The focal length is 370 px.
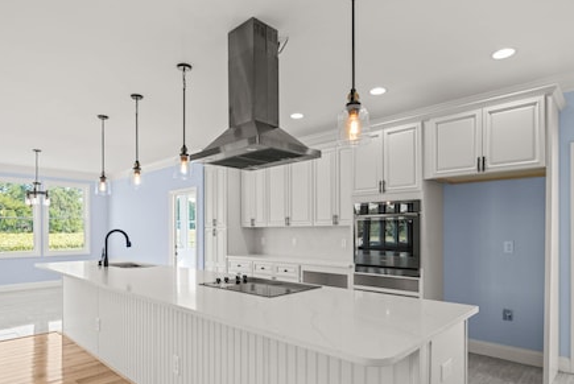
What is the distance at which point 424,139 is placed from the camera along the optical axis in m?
3.94

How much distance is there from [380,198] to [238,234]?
8.04 feet

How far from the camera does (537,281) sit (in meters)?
3.65

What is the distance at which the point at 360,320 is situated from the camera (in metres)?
1.60

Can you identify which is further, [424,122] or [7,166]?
[7,166]

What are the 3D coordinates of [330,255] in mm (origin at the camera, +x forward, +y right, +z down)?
(5021, 580, 875)

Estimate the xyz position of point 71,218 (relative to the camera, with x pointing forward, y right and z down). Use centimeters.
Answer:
(836, -500, 63)

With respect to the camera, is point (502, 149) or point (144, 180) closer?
point (502, 149)

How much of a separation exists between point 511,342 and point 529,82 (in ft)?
8.15

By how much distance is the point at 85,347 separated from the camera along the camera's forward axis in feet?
12.2

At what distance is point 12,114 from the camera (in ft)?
14.1

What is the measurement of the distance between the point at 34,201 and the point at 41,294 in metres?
2.41

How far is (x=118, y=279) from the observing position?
2903 millimetres

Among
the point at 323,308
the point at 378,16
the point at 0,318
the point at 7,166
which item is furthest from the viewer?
the point at 7,166

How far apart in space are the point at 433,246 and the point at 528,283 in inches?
36.1

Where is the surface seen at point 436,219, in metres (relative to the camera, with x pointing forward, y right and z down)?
(4.08, 1.59, 0.32)

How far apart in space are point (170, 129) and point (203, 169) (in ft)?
3.96

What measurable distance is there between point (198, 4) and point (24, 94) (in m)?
2.48

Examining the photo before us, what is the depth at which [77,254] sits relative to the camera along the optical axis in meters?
8.29

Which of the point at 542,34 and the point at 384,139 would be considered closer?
the point at 542,34

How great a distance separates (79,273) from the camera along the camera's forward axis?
325 cm

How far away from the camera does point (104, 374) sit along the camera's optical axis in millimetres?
3143

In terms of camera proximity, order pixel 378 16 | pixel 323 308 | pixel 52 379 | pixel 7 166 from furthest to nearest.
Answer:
pixel 7 166 > pixel 52 379 > pixel 378 16 > pixel 323 308
